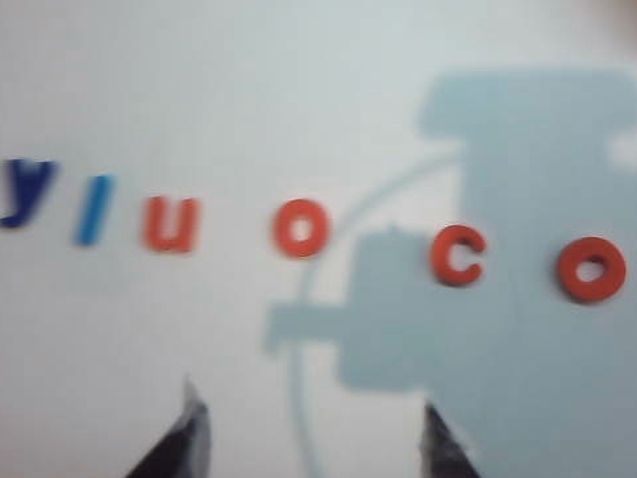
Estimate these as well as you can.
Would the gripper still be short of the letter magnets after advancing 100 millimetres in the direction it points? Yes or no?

Yes.

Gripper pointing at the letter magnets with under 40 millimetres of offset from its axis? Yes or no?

No.

